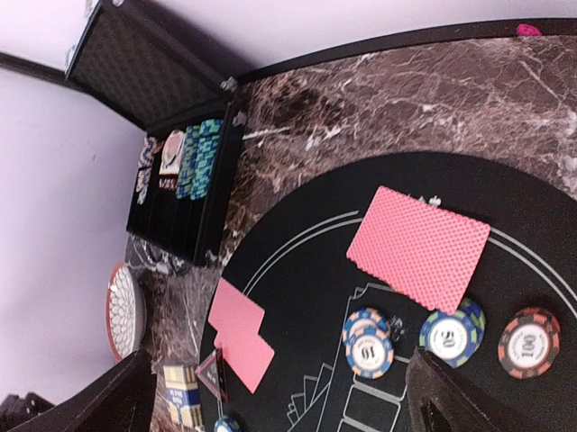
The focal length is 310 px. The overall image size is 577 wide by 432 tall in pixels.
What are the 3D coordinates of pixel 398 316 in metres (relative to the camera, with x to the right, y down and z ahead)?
(0.088, 0.074, 0.210)

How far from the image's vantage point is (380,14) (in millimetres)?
244

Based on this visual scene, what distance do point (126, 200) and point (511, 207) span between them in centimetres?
73.8

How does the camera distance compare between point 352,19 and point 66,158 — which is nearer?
point 352,19

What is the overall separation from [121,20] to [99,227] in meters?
0.515

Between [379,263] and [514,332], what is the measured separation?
0.112 meters

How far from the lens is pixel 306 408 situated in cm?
24.8

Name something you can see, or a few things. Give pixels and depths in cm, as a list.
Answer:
- face-down card (419, 247): 20.2 cm

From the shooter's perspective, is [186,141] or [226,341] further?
[186,141]

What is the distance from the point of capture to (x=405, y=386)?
0.193 m

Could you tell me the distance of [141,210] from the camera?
1.774ft

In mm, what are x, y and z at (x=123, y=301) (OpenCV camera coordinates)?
(-336, 180, 586)

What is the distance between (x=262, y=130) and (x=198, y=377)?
336mm

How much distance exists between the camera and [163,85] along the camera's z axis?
400 mm

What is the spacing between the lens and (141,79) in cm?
40.1

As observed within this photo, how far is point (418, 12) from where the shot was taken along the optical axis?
222 mm

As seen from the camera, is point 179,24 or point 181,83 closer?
point 179,24

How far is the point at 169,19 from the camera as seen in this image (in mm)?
317
